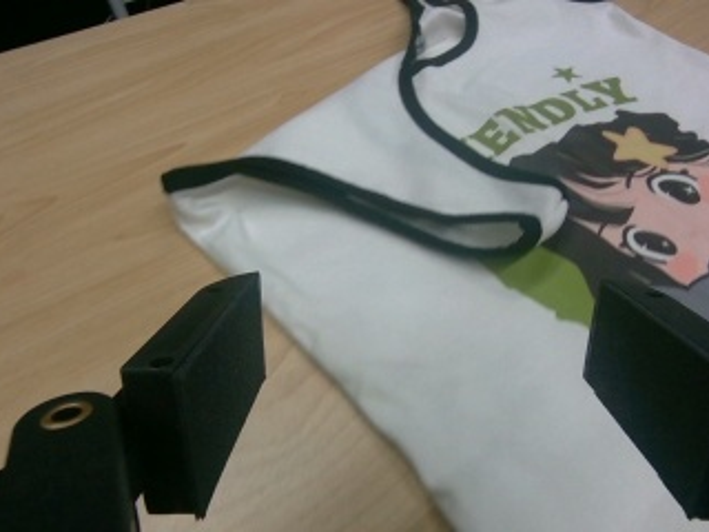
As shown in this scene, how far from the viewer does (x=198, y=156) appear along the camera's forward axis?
274 mm

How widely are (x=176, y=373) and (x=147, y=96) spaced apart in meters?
0.30

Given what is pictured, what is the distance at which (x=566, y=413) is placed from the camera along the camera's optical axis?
0.16 meters

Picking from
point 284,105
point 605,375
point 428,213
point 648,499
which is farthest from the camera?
point 284,105

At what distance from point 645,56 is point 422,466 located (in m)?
0.31

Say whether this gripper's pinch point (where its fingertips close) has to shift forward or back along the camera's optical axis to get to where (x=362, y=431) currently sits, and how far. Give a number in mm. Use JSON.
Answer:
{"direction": "forward", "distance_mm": 56}

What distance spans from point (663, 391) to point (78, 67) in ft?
1.33

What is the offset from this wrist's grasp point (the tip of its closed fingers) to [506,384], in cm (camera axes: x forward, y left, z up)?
(6.0, -3.9, -3.6)

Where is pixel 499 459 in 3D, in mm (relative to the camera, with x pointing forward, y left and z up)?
(154, -48, -63)

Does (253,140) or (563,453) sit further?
(253,140)

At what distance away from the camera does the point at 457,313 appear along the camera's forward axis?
0.19 m

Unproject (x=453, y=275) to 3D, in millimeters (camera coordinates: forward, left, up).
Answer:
(204, -43, -4)

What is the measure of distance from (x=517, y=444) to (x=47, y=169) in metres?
0.28

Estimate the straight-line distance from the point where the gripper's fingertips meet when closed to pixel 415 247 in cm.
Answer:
10.6

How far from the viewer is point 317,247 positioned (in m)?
0.22

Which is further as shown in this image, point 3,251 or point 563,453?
point 3,251

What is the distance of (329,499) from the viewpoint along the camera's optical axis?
0.15 m

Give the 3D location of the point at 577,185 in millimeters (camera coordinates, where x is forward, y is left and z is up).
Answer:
(236, -112, 41)

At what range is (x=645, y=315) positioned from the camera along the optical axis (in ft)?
0.26

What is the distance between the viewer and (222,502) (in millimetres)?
156

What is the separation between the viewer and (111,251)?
231 mm

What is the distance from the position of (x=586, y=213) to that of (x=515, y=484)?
13.3 cm

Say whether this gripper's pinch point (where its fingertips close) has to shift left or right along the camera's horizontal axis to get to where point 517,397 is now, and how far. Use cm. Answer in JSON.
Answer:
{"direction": "right", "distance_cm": 4.2}

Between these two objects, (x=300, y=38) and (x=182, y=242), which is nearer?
(x=182, y=242)

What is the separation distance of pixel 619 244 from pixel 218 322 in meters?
0.19

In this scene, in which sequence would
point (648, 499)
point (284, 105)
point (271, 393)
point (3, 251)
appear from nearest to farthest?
point (648, 499)
point (271, 393)
point (3, 251)
point (284, 105)

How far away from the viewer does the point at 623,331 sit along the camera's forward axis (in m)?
0.09
